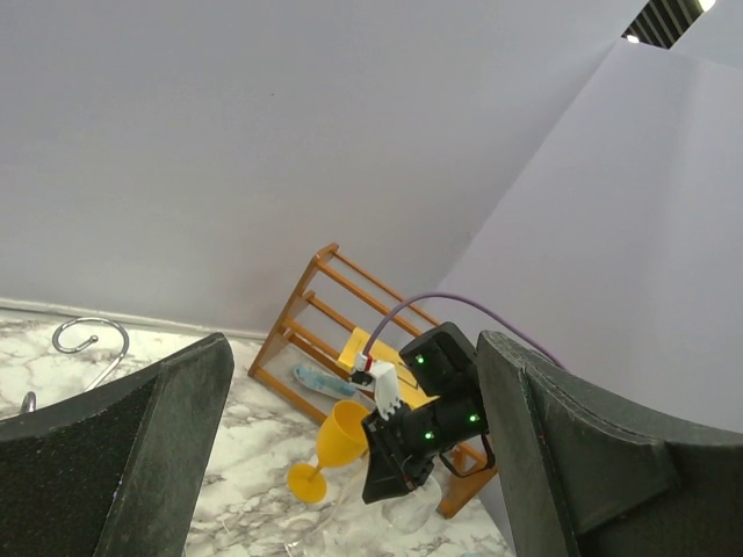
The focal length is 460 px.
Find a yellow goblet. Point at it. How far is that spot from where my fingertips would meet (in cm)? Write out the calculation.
Where the fingertips would meet: at (353, 341), depth ≈ 14.9 cm
Yellow goblet: at (341, 440), depth ≈ 68.3 cm
Forward = object depth - fingertip depth = 68.3 - 14.9 = 53.4 cm
Right of the fingertips ≈ -4.4 cm
Down from the fingertips ≈ 21.6 cm
Straight-line distance = √(forward² + right² + down²) = √(53.4² + (-4.4)² + 21.6²) = 57.8 cm
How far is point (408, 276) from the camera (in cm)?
116.9
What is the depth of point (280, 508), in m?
0.71
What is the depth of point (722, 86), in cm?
80.7
